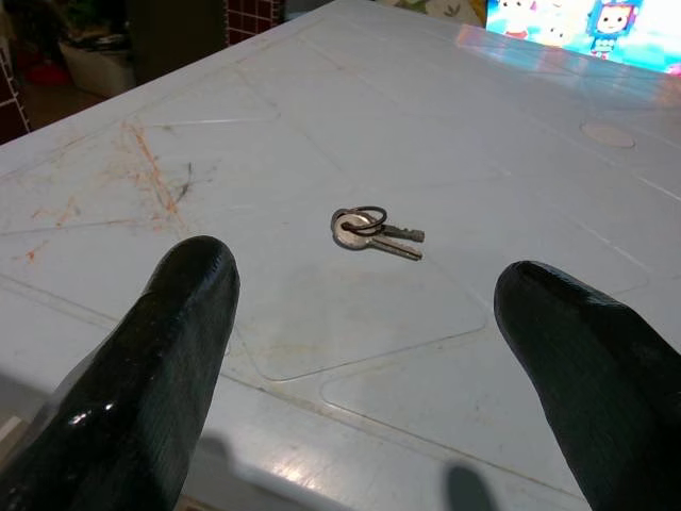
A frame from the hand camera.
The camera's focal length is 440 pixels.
Q1. From the camera's point of view, is the keys at [374, 232] more than 11 centimetres away?
A1. yes

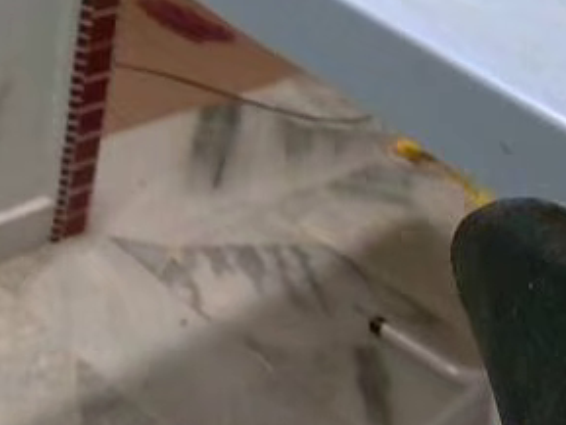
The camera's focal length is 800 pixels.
Q2. From the camera's point of view, is the spot at [494, 259] more than 6 centimetres away?
A2. yes

